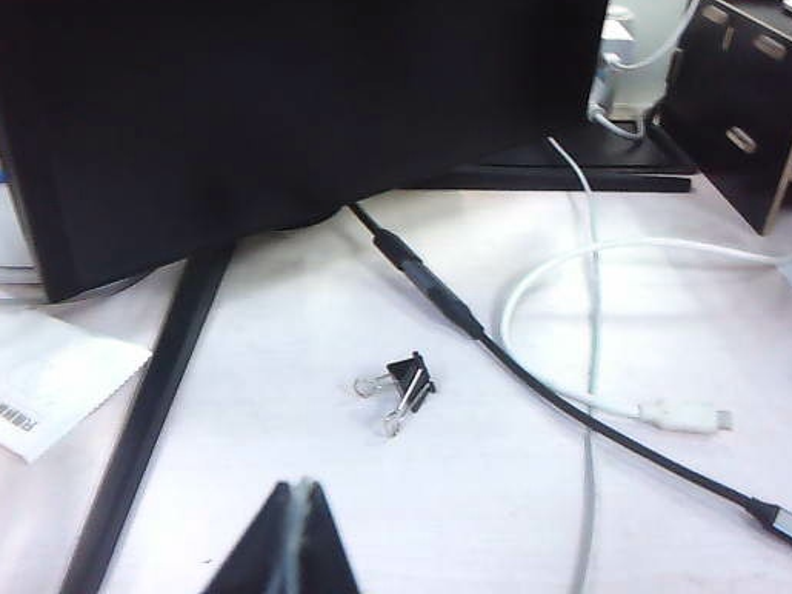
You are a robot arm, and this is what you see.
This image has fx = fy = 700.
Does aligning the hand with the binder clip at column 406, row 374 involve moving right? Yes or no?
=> yes
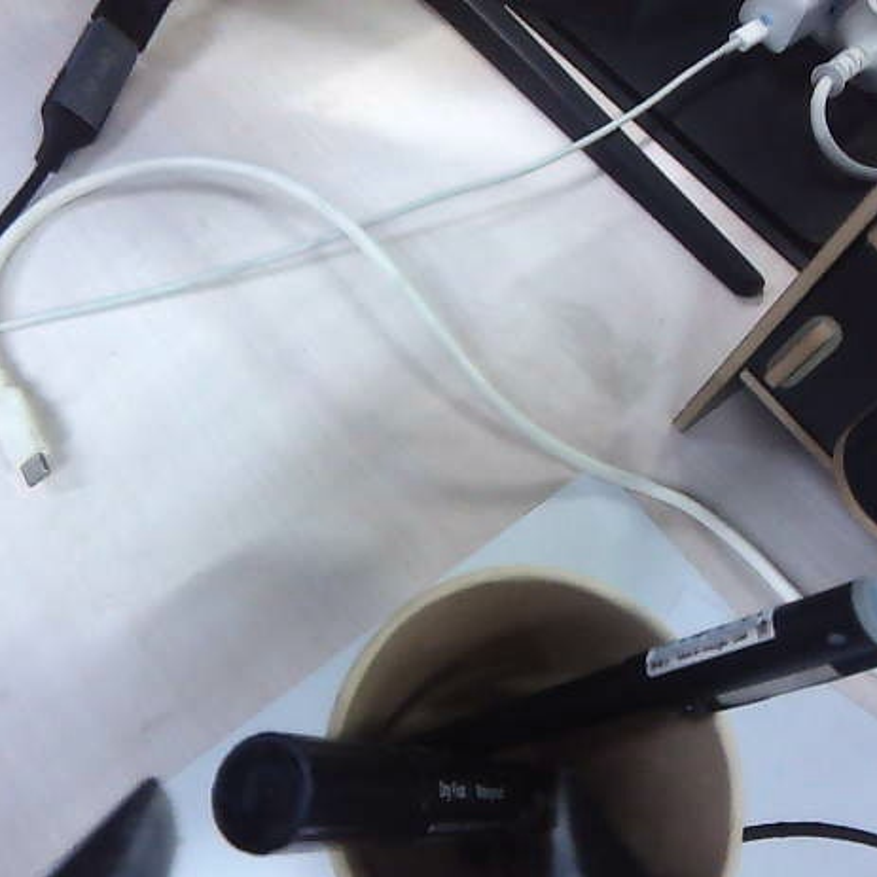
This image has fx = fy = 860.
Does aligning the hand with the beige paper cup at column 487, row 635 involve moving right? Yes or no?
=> yes
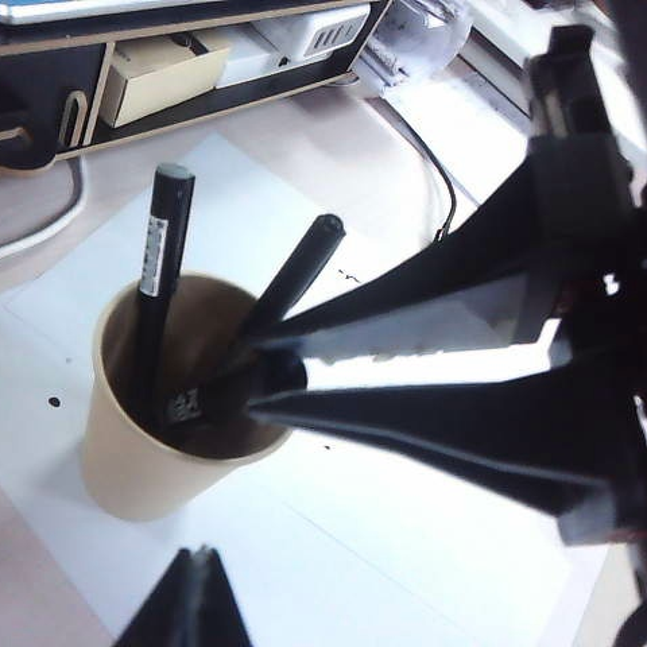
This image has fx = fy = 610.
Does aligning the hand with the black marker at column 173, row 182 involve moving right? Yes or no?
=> no
